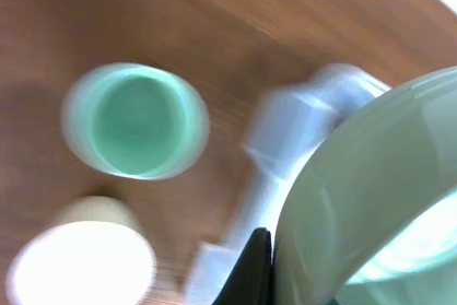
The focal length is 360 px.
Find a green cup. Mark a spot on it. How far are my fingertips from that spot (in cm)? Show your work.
Where the fingertips would meet: pixel (276, 246), depth: about 9.5 cm
Green cup: pixel (133, 108), depth: about 30.7 cm
Forward = object depth - fingertip depth = 30.7 - 9.5 = 21.2 cm
Right of the fingertips: about -12.6 cm
Down from the fingertips: about -4.4 cm
Distance = sqrt(forward^2 + right^2 + down^2) = sqrt(21.2^2 + (-12.6)^2 + (-4.4)^2) = 25.1 cm
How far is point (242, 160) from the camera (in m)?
0.358
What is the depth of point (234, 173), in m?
0.356
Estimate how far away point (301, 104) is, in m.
0.374
